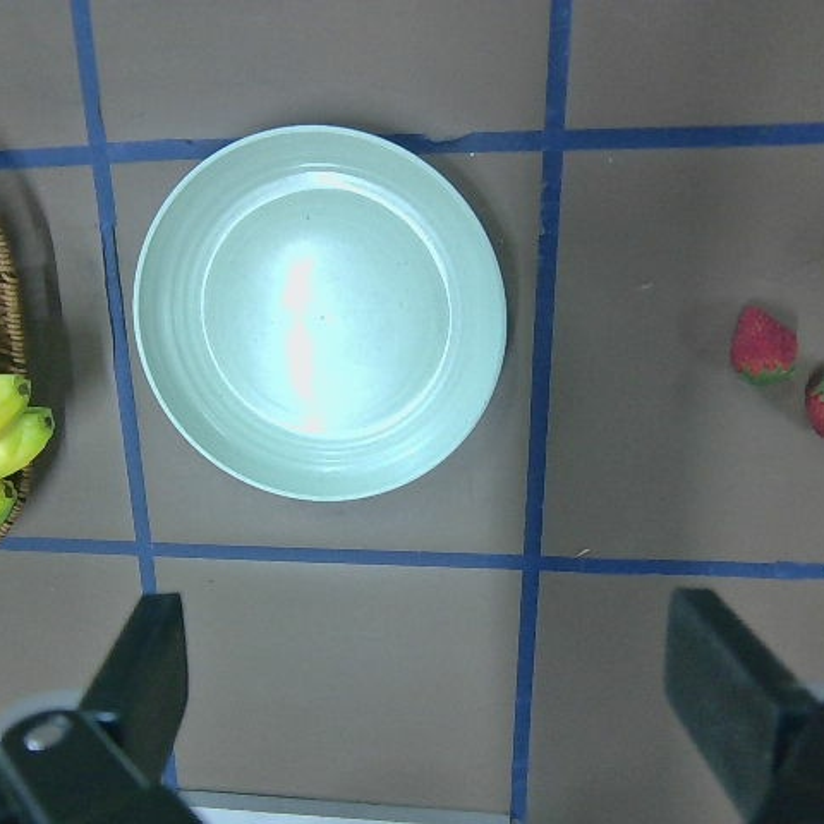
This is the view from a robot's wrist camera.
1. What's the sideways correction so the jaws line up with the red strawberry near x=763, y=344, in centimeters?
17.8 cm to the right
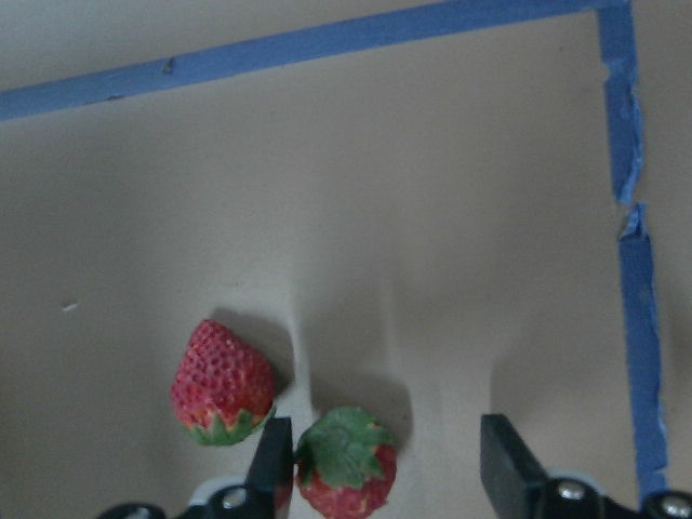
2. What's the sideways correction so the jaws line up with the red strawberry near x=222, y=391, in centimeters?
4.9 cm to the left
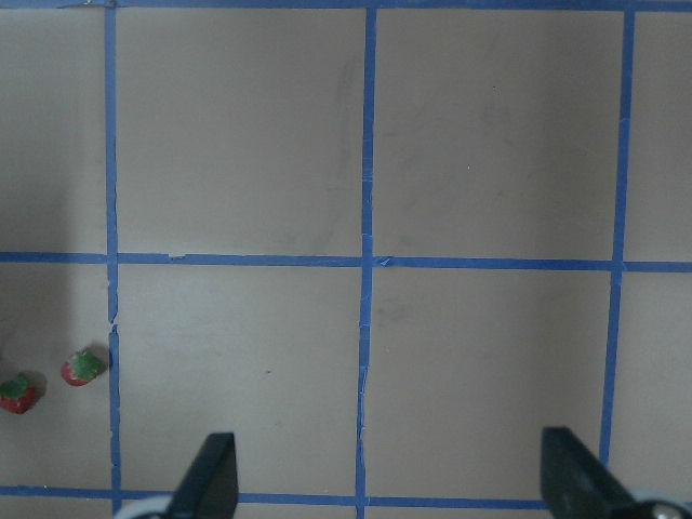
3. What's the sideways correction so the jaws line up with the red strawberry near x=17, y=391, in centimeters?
32.5 cm to the left
